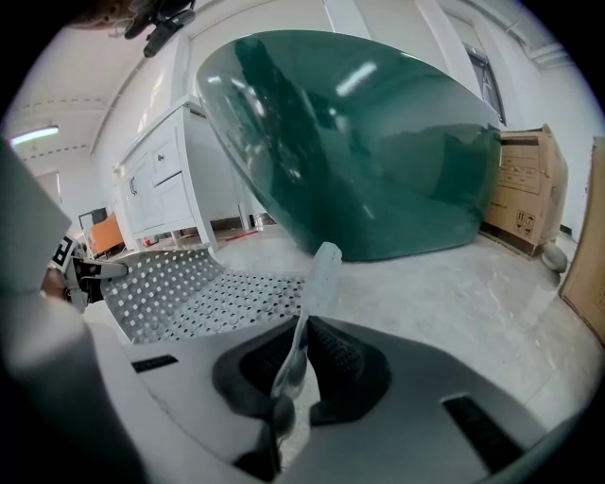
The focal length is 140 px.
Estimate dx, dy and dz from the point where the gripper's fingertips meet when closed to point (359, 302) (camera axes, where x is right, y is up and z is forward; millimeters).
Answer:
(123, -68, 172)

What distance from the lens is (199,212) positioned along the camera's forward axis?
0.57 meters

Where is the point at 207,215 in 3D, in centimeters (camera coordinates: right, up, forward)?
(-47.8, 14.5, 62.2)

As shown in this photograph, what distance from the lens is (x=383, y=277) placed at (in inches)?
13.34

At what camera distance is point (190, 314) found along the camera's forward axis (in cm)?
27.8

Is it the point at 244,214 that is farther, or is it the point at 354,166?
the point at 244,214

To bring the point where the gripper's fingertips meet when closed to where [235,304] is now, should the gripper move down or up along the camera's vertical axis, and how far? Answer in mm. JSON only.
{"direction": "down", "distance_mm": 91}

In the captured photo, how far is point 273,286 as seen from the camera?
1.174ft

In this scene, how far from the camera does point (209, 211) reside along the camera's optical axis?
64.8 centimetres

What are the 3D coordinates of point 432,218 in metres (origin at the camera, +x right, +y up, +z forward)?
(0.362, 0.073, 0.323)

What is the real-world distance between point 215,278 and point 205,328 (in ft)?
0.69

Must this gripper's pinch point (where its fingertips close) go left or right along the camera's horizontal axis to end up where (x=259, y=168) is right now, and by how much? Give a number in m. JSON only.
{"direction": "left", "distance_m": 0.112}

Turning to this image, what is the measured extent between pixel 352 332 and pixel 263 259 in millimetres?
489

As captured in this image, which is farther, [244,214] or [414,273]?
[244,214]

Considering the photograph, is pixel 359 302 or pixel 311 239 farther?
pixel 311 239

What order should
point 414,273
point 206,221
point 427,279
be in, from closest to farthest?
point 427,279, point 414,273, point 206,221

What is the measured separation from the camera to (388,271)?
356mm

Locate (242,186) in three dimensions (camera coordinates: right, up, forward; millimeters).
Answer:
(-445, 416, 942)

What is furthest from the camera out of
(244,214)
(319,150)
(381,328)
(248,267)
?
(244,214)

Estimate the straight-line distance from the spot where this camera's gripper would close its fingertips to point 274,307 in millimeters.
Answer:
208

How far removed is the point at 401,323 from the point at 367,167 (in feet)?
1.03

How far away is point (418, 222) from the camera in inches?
12.99

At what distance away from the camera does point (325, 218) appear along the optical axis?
359 millimetres

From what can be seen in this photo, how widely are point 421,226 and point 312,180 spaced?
0.33 meters

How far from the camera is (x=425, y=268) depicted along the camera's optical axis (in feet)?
1.09

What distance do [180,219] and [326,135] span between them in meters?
0.79

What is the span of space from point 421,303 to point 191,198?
0.89 metres
